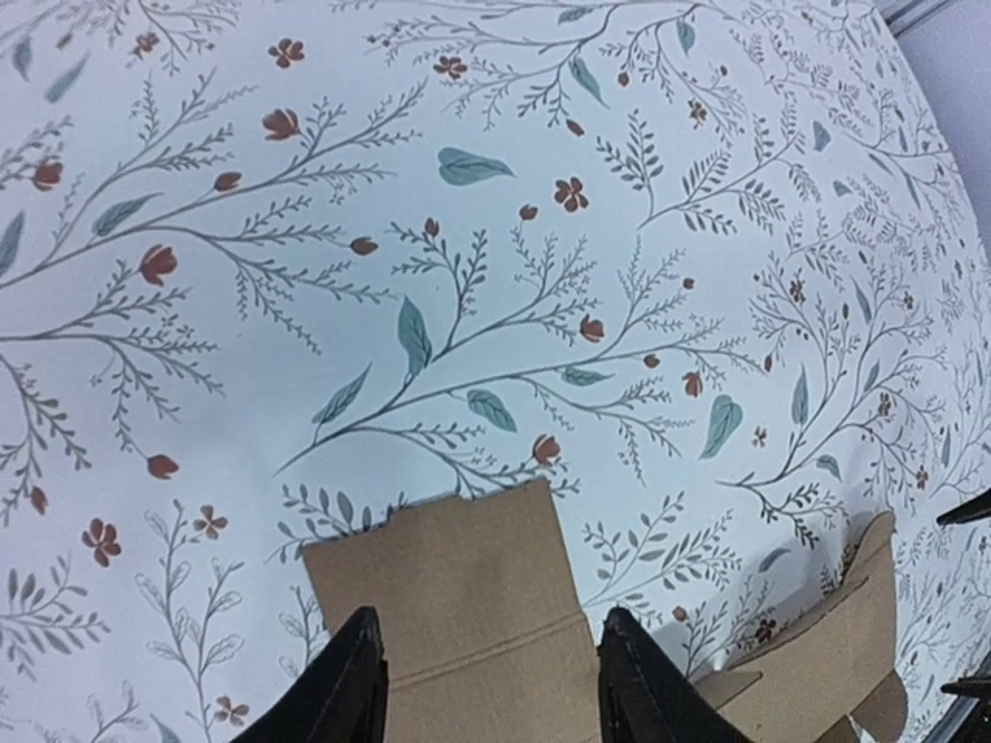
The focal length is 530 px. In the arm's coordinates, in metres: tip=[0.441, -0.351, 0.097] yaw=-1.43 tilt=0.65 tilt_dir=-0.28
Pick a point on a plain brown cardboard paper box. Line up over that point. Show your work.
Plain brown cardboard paper box: pixel (466, 579)
Spot straight below the gripper: (415, 546)
Offset right in the picture ≈ 0.019 m
Offset up in the picture ≈ -0.014 m
Picture right, in the arm's axes = (cos(yaw), sin(yaw)) = (cos(-1.43), sin(-1.43)) = (0.140, -0.990)
Picture up, in the arm's axes = (-sin(yaw), cos(yaw)) = (0.990, 0.140)
Move = offset right * picture right + offset up * picture up = 0.019 * (0.140, -0.990) + (-0.014) * (0.990, 0.140) = (-0.011, -0.021) m
Goal = tip + move = (0.441, -0.351) + (-0.011, -0.021) = (0.430, -0.372) m
Distance to move = sqrt((-0.011)^2 + (-0.021)^2) = 0.024 m
Lined up before moving (within 0.02 m)? 0.024 >= 0.02, so no
